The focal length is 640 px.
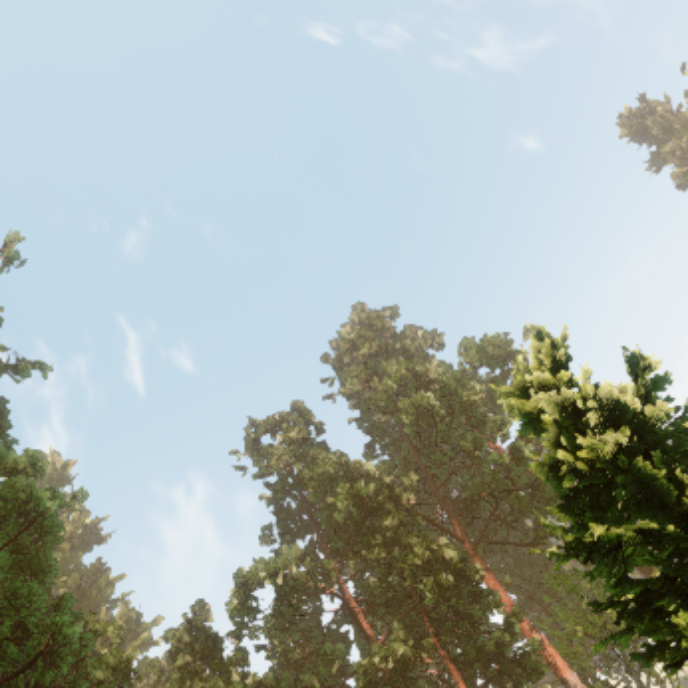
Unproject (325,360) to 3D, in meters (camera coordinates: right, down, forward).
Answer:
(-1.20, 1.55, 52.19)

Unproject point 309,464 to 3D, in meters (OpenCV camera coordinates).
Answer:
(-2.12, 8.41, 43.84)

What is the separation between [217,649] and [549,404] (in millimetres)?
26861

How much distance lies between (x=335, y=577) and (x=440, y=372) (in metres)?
16.0

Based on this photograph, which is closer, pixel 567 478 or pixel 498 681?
pixel 567 478

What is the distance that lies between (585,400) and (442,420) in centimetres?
3311

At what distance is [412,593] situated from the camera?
33.4m

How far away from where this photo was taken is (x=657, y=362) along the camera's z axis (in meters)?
12.0

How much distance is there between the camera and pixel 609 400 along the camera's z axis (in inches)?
434

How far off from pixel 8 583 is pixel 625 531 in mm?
21902

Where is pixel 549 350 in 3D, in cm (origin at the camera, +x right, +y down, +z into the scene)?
(464, 19, 1374)

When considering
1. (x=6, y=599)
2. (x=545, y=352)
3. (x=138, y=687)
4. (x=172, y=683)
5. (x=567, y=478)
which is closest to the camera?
(x=567, y=478)

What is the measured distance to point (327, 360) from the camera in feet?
172

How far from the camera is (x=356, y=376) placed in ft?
166

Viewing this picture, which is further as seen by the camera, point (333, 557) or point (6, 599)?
point (333, 557)

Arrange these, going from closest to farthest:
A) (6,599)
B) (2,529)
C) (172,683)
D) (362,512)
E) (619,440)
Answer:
1. (619,440)
2. (6,599)
3. (2,529)
4. (172,683)
5. (362,512)

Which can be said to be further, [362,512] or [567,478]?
[362,512]

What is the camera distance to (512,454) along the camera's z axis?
133ft

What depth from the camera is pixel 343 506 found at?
119 ft

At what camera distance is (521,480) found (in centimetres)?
4152

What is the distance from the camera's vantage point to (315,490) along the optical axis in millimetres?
39388

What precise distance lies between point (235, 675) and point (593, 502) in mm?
23959

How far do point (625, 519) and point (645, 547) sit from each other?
3211 millimetres
